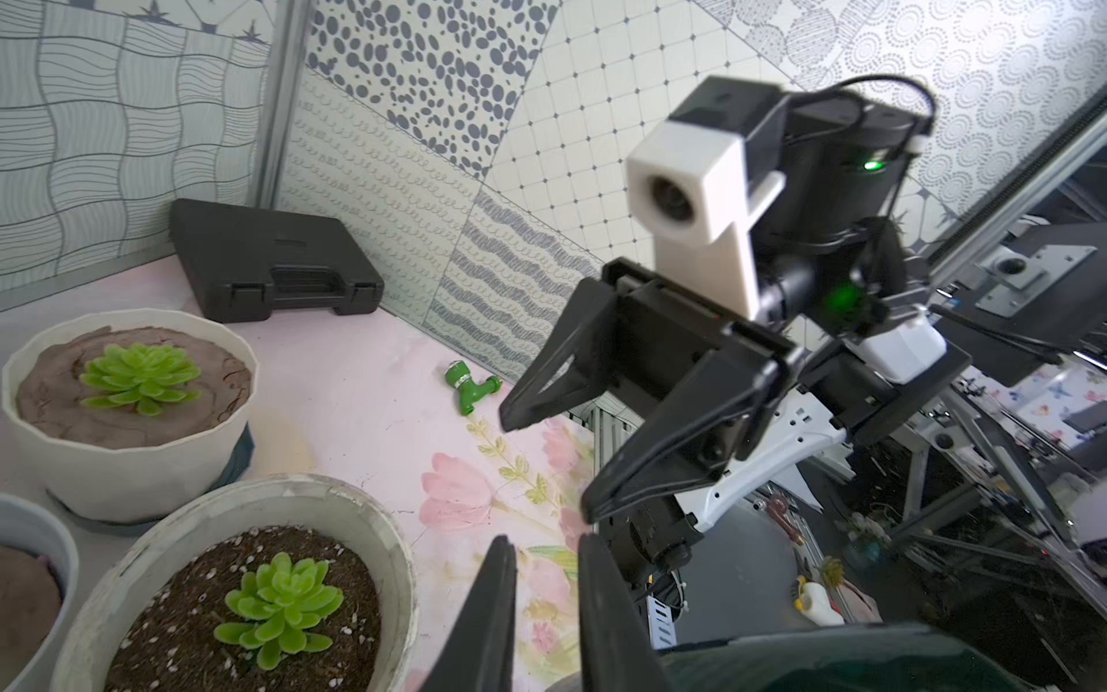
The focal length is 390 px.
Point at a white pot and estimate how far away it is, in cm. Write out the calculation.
Pixel: (121, 486)
Edge pixels: (122, 311), (141, 520)
Apparent size = sqrt((141 - 122)^2 + (520 - 311)^2) = 210 px
Physical size ≈ 16.0 cm
Depth = focal length * physical size / apparent size = 390 * 16.0 / 210 = 29.7 cm
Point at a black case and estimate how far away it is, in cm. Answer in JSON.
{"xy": [263, 260], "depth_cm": 53.5}
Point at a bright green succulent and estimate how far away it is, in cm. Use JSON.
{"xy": [282, 597], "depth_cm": 23.9}
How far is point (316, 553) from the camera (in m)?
0.287
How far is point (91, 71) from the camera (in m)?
0.393
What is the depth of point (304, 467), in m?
0.431
